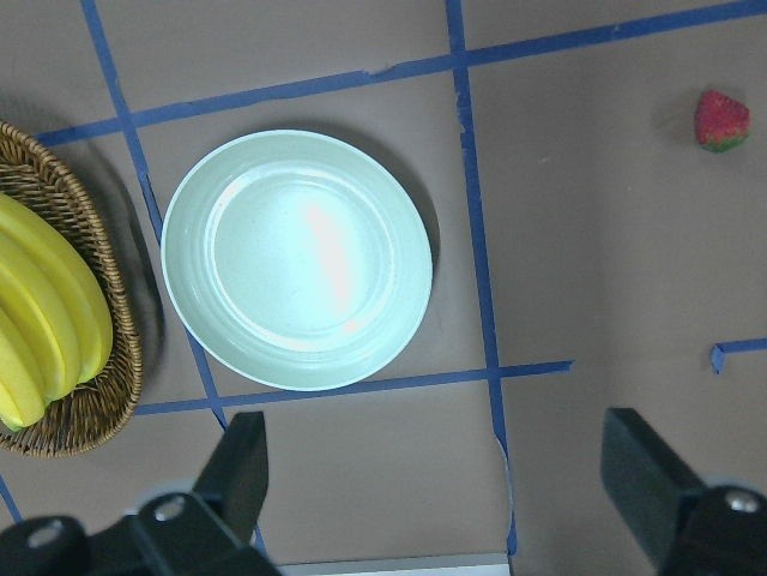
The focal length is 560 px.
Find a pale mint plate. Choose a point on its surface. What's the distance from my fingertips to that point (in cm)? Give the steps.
Where the fingertips would meet: at (432, 422), depth: about 15.9 cm
Pale mint plate: at (296, 255), depth: about 41.8 cm
Forward = object depth - fingertip depth = 41.8 - 15.9 = 25.9 cm
Right of the fingertips: about -8.3 cm
Down from the fingertips: about -6.2 cm
Total distance = sqrt(forward^2 + right^2 + down^2) = sqrt(25.9^2 + (-8.3)^2 + (-6.2)^2) = 27.9 cm
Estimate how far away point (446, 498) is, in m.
0.500
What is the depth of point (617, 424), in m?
0.134
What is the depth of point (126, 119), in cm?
39.8
